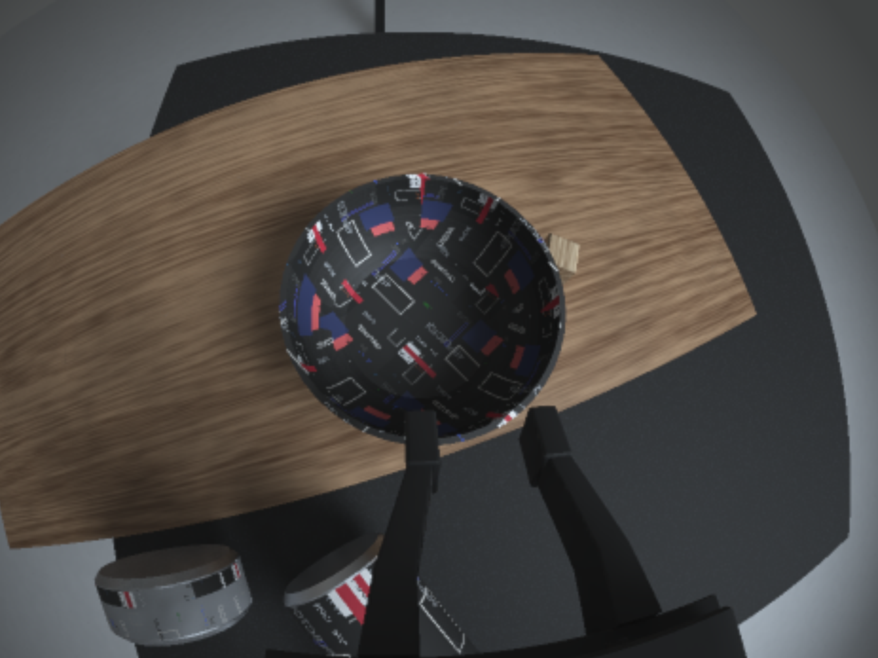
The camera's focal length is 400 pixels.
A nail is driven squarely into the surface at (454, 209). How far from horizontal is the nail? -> 16°
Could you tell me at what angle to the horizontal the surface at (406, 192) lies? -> 83°
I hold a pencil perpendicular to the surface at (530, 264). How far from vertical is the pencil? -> 78°
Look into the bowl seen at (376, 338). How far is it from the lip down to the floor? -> 5.3 centimetres
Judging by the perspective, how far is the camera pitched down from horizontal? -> 73°
